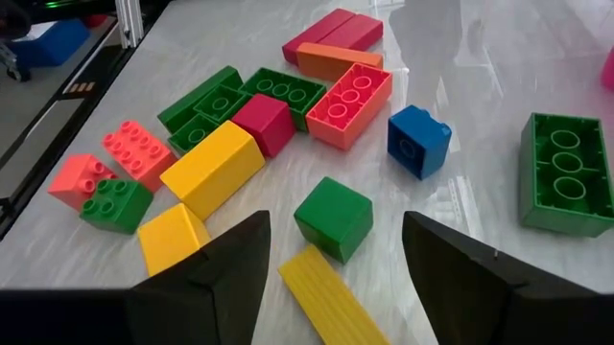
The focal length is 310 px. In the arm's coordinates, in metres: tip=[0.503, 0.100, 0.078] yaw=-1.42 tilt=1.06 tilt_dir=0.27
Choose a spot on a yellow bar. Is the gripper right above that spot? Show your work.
Yellow bar: pixel (321, 287)
Where the gripper would land: (355, 293)
Error right in the image ≈ -0.015 m
Error up in the image ≈ 0.000 m
Image right, in the arm's axes = (cos(yaw), sin(yaw)) = (cos(-1.42), sin(-1.42)) = (0.150, -0.989)
Image up, in the arm's axes = (-sin(yaw), cos(yaw)) = (0.989, 0.150)
Move = error right × image right + error up × image up = -0.015 × (0.150, -0.989) + 0.000 × (0.989, 0.150) = (-0.002, 0.015) m
Goal = tip + move = (0.503, 0.100) + (-0.002, 0.015) = (0.501, 0.115) m
Length of the move = √((-0.002)² + 0.015²) = 0.015 m
Lined up (within 0.02 m)? 0.015 < 0.02, so yes
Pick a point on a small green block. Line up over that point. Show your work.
Small green block: pixel (334, 219)
Where the gripper would land: (355, 293)
Error right in the image ≈ -0.005 m
Error up in the image ≈ 0.027 m
Image right, in the arm's axes = (cos(yaw), sin(yaw)) = (cos(-1.42), sin(-1.42)) = (0.150, -0.989)
Image up, in the arm's axes = (-sin(yaw), cos(yaw)) = (0.989, 0.150)
Move = error right × image right + error up × image up = -0.005 × (0.150, -0.989) + 0.027 × (0.989, 0.150) = (0.026, 0.009) m
Goal = tip + move = (0.503, 0.100) + (0.026, 0.009) = (0.529, 0.109) m
Length of the move = √(0.026² + 0.009²) = 0.028 m
Lined up before the move (within 0.02 m)? 0.028 ≥ 0.02, so no
